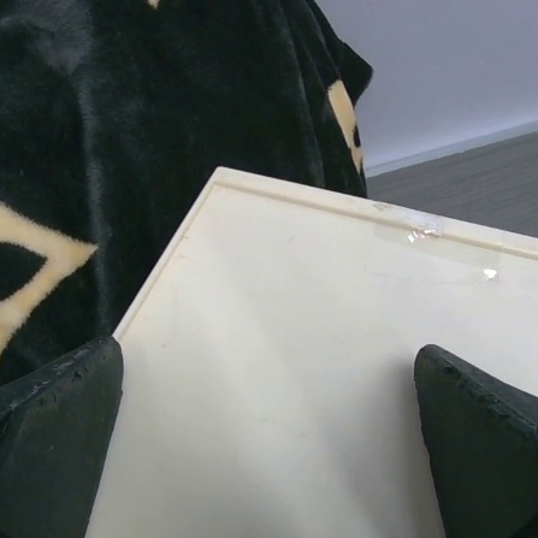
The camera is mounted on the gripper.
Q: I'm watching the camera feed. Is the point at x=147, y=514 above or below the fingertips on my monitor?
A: The point at x=147, y=514 appears below the fingertips in the image.
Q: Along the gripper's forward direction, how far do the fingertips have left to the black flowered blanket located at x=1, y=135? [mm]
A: I'd say 130mm.
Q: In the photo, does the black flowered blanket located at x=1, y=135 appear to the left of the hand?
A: Yep.
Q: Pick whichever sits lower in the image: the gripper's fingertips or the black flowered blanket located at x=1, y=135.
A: In the image, the gripper's fingertips appear lower than the black flowered blanket located at x=1, y=135.
